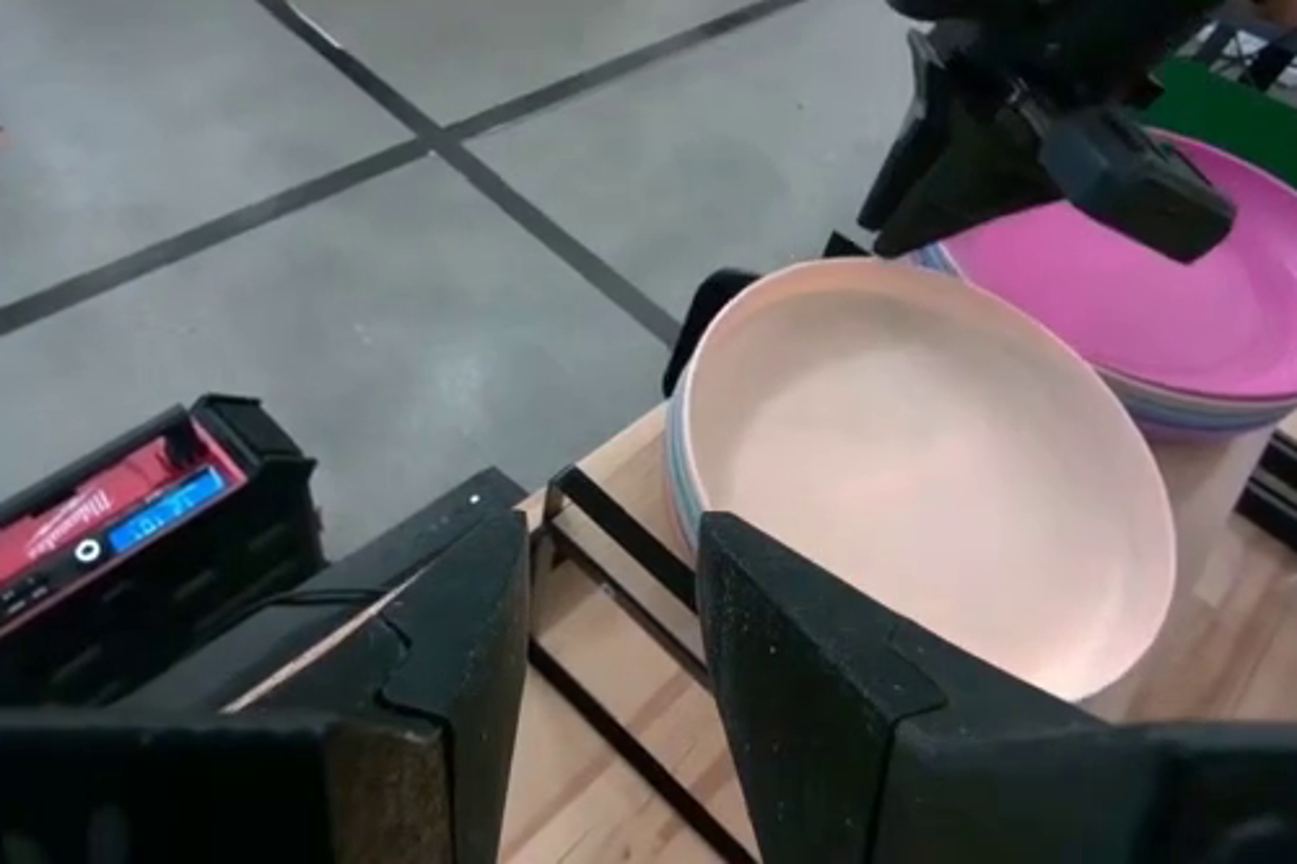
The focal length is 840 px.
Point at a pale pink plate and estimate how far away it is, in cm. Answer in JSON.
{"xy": [909, 434], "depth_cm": 33.4}
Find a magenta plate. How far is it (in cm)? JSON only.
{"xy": [1243, 323], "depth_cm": 38.7}
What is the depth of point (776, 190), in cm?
217.2
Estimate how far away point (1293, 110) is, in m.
1.246
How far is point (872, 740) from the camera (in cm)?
6.2
